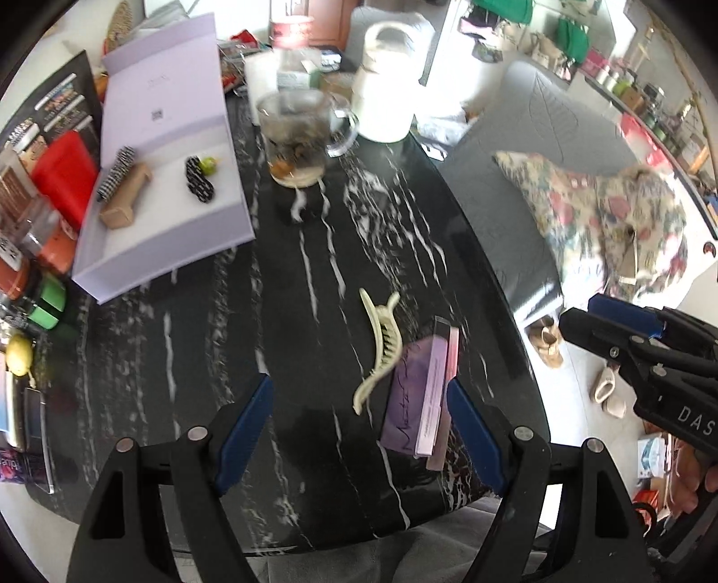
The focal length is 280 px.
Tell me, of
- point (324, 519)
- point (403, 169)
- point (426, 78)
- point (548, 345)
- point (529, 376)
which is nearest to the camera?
point (324, 519)

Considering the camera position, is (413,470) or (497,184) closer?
(413,470)

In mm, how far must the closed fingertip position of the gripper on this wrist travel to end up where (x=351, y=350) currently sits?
114

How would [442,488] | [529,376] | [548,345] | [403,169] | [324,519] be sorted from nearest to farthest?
[324,519]
[442,488]
[529,376]
[403,169]
[548,345]

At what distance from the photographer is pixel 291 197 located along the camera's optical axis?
1.025ft

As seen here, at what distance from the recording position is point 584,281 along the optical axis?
0.910ft

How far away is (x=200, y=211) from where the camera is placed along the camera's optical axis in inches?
11.33

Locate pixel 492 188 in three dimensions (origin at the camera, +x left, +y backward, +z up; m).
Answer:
(-0.253, -0.440, 0.215)

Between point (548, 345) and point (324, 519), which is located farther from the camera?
point (548, 345)

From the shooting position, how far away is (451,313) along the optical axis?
27.2 cm

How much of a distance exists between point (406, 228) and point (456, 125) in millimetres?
1731

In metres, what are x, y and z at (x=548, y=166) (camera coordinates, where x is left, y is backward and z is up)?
(-0.279, -0.295, 0.201)

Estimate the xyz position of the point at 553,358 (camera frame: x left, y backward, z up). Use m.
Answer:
(-0.900, -1.016, -0.256)

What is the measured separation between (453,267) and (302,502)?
282 millimetres

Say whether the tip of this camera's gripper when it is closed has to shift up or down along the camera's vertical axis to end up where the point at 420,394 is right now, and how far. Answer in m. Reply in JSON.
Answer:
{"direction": "down", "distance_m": 0.032}

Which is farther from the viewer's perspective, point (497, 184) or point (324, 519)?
point (497, 184)

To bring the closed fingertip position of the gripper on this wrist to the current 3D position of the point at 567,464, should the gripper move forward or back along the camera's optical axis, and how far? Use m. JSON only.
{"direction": "back", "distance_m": 0.076}

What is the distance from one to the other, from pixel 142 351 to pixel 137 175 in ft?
0.829

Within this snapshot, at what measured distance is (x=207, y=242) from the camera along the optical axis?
254 mm

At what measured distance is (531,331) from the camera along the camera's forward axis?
1.086 meters

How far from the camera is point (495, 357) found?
257 mm

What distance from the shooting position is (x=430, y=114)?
5.087 feet

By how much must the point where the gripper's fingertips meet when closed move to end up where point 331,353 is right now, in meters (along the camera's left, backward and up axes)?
(0.023, -0.111, -0.009)

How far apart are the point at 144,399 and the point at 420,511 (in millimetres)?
277

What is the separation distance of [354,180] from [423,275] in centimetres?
16.0

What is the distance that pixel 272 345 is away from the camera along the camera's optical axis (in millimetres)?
237

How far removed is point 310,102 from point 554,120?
1.374 ft
